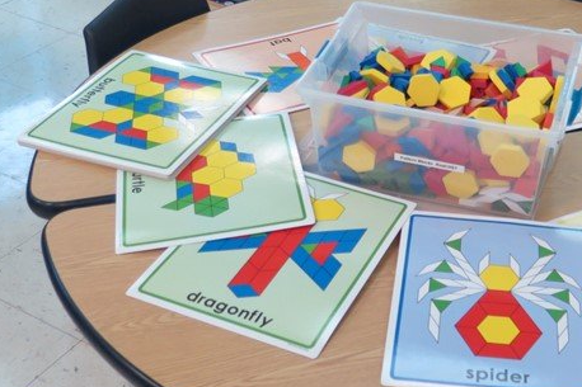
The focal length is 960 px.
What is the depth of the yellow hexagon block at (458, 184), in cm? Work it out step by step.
Edges: (443, 185), (479, 186)
True size ~ 6.3 cm
Size in the image = sqrt((479 - 443)**2 + (186 - 185)**2) = 36 px
Distance from the camera = focal length * true size / size in the image = 960 * 6.3 / 36 = 168.0 cm
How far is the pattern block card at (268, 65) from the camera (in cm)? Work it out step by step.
Edges: (194, 56), (337, 24)
True size ~ 33.0 cm
Size in the image = sqrt((337 - 194)**2 + (56 - 24)**2) = 147 px
Distance from the camera = focal length * true size / size in the image = 960 * 33.0 / 147 = 215.5 cm
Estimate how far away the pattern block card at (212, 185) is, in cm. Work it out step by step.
Edges: (115, 198), (303, 170)
True size ~ 33.7 cm
Size in the image = sqrt((303 - 115)**2 + (198 - 170)**2) = 190 px
Distance from the camera = focal length * true size / size in the image = 960 * 33.7 / 190 = 170.3 cm
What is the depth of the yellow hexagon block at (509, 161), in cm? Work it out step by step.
Edges: (489, 161), (530, 161)
True size ~ 6.9 cm
Size in the image = 530 - 489 = 41 px
Distance from the camera = focal length * true size / size in the image = 960 * 6.9 / 41 = 161.6 cm
